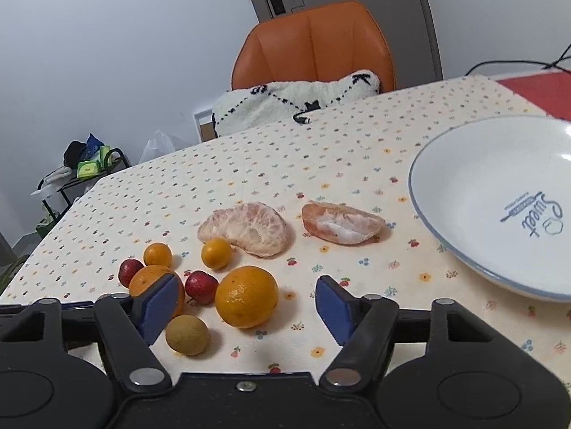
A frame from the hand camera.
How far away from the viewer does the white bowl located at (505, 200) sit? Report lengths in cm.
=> about 19.6 cm
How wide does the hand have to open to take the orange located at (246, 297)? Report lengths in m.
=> about 0.037 m
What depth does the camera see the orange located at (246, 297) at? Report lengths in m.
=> about 0.188 m
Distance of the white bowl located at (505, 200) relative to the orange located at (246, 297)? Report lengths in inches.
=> about 7.9 in
